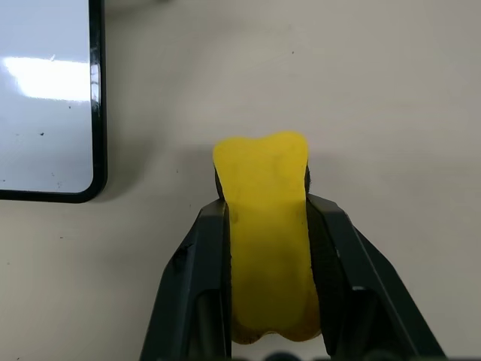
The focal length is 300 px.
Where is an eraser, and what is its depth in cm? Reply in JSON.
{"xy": [266, 247], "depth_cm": 8.7}
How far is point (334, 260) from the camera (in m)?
0.069
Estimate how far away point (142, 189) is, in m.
0.112
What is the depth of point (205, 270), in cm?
6.4
